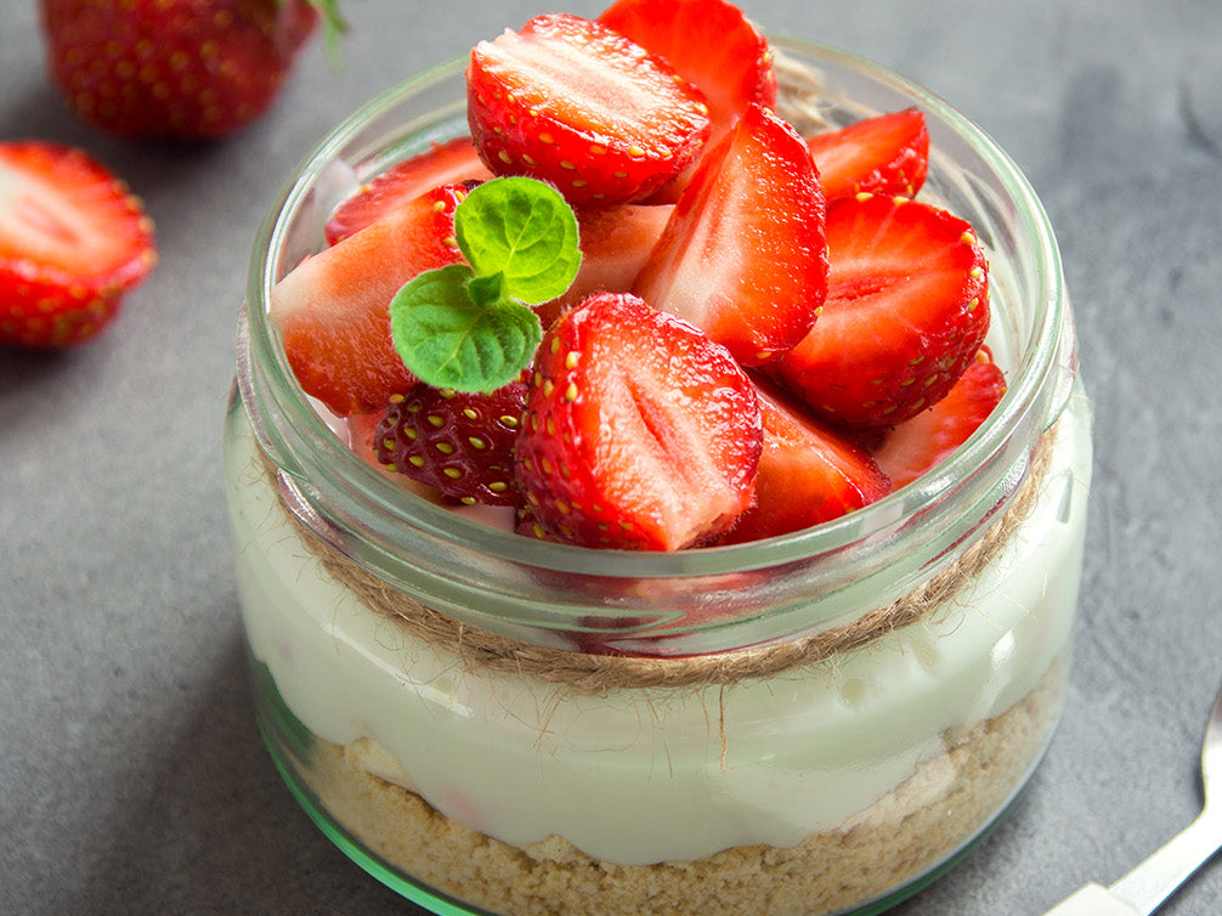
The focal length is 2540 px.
For this image, is the twine string around jar seen at (661, 666) less than 46 centimetres away from the camera?
Answer:
yep
Please verify whether the lens is less than 16 centimetres from the mint sprig.
Answer:
nope
How far does the camera sit from the spot at (548, 674), in cm? A rough figure will do.
Answer:
25 centimetres
Could you figure out which of the dessert in a jar seen at (656, 487) and the spot at (120, 522) is farther away?
Answer:
the spot at (120, 522)
